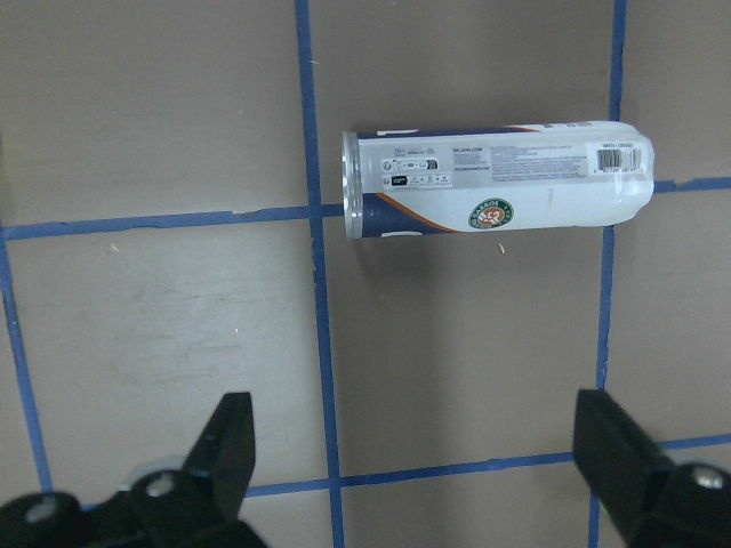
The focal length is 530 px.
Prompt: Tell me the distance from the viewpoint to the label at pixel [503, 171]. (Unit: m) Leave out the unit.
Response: 0.315

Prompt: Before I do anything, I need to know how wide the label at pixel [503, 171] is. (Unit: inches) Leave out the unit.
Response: 0.8

